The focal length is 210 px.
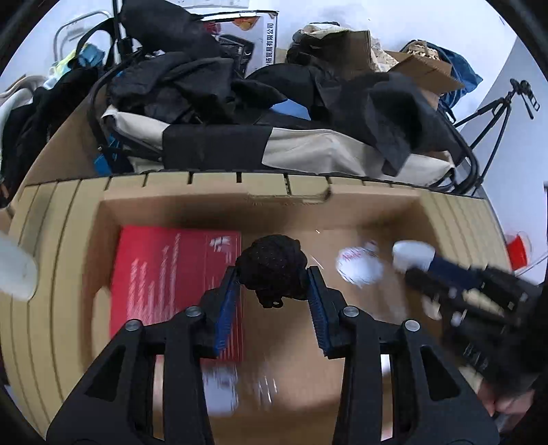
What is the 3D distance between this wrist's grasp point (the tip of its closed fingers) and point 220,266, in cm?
4.2

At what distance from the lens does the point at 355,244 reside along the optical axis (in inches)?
8.74

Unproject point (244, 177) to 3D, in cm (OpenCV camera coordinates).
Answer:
(-3.2, -4.8, 24.5)

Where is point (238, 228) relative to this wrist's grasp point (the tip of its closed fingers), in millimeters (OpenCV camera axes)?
(-29, -26, 58)

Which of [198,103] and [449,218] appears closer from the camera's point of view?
[198,103]

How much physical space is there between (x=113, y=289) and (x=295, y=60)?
63.7 centimetres

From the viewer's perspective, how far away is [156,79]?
0.802 ft

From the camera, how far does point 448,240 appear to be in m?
0.27

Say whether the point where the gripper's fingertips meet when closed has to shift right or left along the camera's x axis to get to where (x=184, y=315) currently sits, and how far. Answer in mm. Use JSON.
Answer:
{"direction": "left", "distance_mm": 34}

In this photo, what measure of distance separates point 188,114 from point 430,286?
14.69 inches

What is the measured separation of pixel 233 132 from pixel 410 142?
0.942 ft

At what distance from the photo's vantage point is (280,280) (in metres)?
0.11

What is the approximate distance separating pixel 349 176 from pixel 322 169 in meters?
0.05

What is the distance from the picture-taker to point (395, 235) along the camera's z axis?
0.23m

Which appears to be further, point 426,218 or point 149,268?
point 426,218

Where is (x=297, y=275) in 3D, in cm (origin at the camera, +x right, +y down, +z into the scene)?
(1.4, 3.1, 11.1)

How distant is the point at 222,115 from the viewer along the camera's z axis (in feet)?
0.90

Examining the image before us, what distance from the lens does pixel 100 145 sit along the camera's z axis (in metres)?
0.27

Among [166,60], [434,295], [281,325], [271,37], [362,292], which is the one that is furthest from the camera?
[271,37]

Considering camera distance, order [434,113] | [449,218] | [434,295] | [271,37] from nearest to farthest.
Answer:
[434,295] < [434,113] < [449,218] < [271,37]

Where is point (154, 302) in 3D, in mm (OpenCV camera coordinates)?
(-84, 59, 125)

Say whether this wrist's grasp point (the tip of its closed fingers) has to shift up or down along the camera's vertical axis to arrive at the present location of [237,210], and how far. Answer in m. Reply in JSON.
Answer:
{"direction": "up", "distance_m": 0.041}

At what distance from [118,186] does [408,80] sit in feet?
1.40

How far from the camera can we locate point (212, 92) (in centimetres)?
24.6

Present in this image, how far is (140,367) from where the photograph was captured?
46 millimetres

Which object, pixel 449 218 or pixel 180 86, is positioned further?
pixel 449 218

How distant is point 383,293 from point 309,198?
0.453ft
